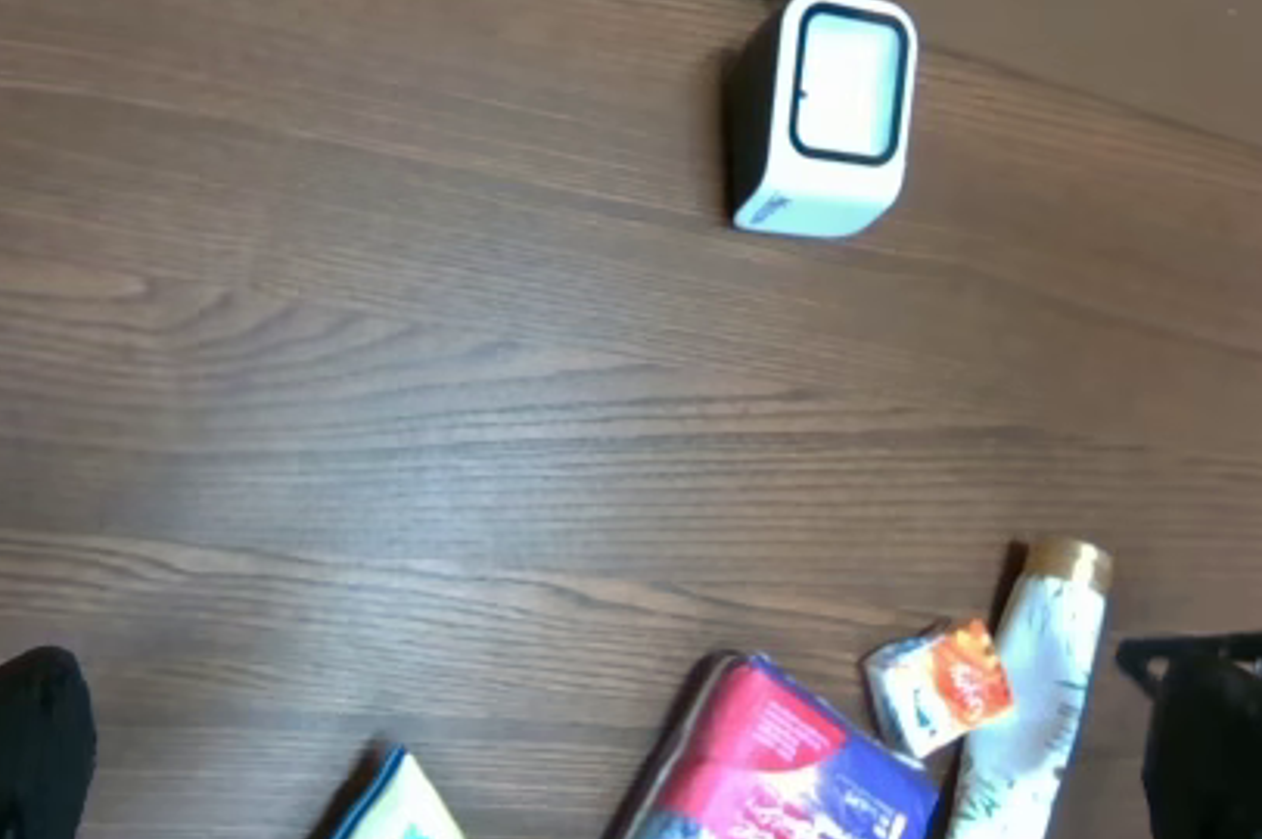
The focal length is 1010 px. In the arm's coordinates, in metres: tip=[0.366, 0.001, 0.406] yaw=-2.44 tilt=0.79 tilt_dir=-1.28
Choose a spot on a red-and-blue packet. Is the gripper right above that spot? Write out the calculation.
Red-and-blue packet: at (778, 812)
Spot straight below the gripper: (262, 622)
Offset right in the image ~ 0.236 m
Offset up in the image ~ -0.084 m
Image right, in the arm's axes = (cos(yaw), sin(yaw)) = (cos(-2.44), sin(-2.44)) = (-0.764, -0.645)
Image up, in the arm's axes = (-sin(yaw), cos(yaw)) = (0.645, -0.764)
Move = offset right * image right + offset up * image up = 0.236 * (-0.764, -0.645) + (-0.084) * (0.645, -0.764) = (-0.234, -0.088) m
Target = tip + move = (0.366, 0.001) + (-0.234, -0.088) = (0.132, -0.087) m
Length of the move = sqrt((-0.234)**2 + (-0.088)**2) = 0.250 m
Lined up (within 0.02 m)? 0.250 >= 0.02, so no
